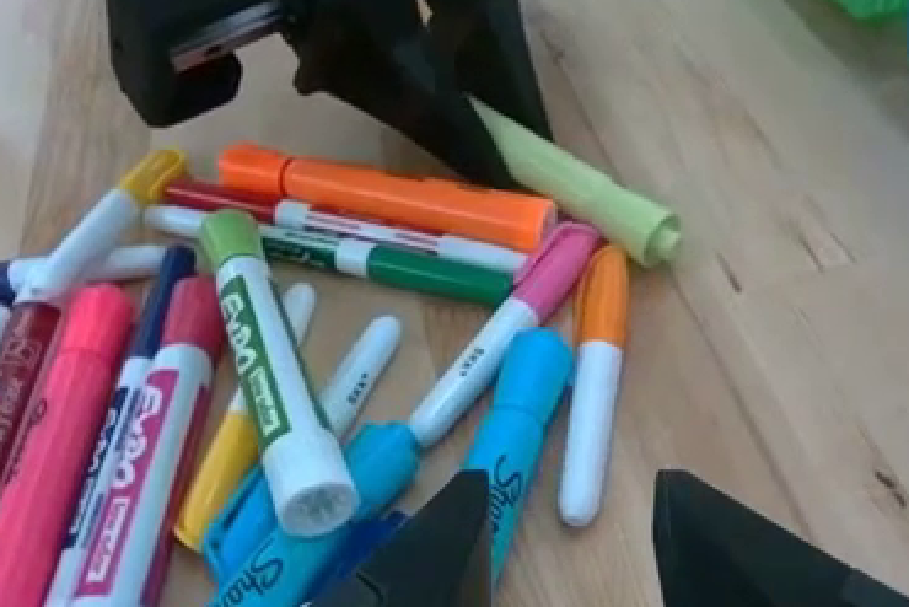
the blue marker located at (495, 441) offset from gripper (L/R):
left by 1.1 centimetres
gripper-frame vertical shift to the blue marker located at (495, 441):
down by 3.2 centimetres
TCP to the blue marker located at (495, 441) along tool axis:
8.3 centimetres
